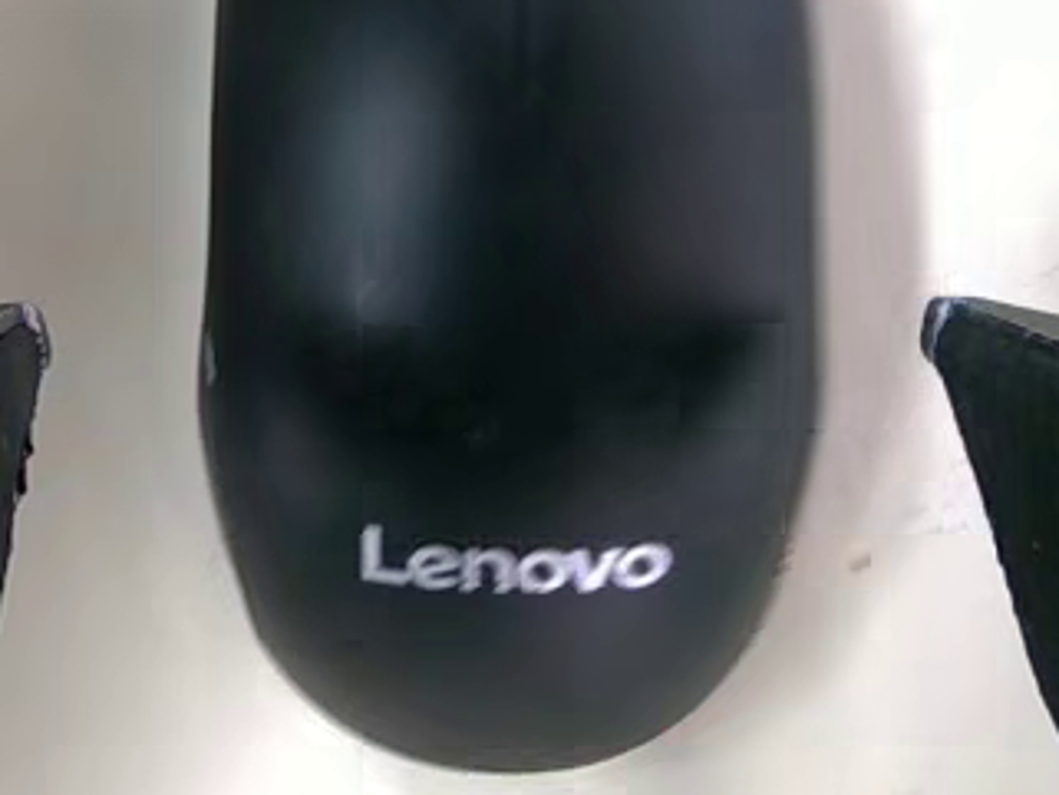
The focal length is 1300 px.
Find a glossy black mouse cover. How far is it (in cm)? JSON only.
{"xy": [513, 311], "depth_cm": 10.9}
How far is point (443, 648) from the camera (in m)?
0.110
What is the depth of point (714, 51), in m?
0.117
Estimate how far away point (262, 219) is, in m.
0.118
